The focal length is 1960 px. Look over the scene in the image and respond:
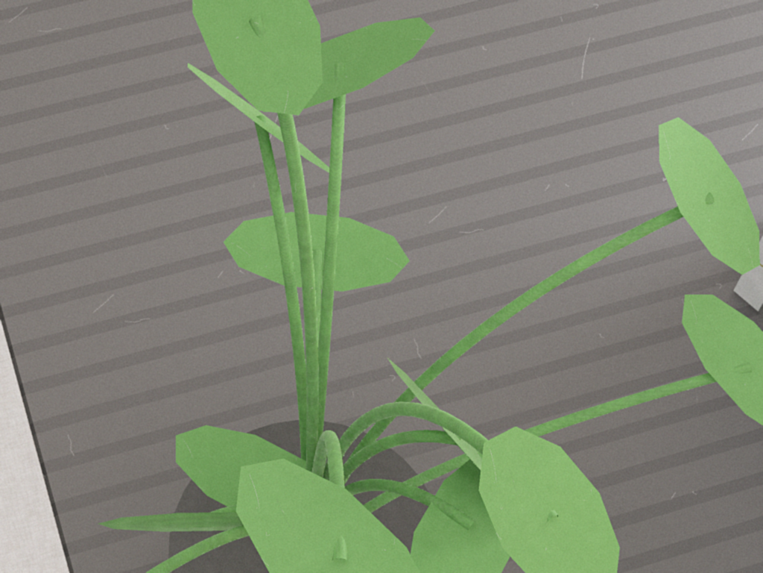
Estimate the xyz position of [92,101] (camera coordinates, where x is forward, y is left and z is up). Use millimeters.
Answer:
(947, 140, 89)

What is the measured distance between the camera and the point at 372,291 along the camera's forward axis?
0.913 meters

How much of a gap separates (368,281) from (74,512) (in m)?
0.202

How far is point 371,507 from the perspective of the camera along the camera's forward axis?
28.78 inches

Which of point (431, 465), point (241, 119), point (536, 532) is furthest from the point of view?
point (241, 119)

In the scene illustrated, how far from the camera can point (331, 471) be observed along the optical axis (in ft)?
1.724

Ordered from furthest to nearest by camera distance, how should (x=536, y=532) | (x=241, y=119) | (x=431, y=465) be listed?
(x=241, y=119)
(x=431, y=465)
(x=536, y=532)

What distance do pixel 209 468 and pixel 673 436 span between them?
0.905 ft

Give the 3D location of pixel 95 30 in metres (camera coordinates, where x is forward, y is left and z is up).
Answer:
(0.964, 0.141, 0.126)

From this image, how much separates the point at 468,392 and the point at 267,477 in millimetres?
396

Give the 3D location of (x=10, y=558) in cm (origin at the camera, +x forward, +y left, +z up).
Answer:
(157.2, 29.9, -21.8)

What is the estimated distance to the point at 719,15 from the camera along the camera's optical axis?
993mm

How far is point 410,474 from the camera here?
773 mm

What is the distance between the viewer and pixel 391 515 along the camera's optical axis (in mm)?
765

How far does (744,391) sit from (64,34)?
1.359ft

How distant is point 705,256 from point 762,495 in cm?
12.1

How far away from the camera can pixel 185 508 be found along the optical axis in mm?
761

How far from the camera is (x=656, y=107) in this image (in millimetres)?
967

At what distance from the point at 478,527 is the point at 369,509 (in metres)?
0.119

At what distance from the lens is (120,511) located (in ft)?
2.818

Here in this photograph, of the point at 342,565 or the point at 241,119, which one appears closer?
the point at 342,565

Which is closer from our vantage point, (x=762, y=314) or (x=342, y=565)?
(x=342, y=565)
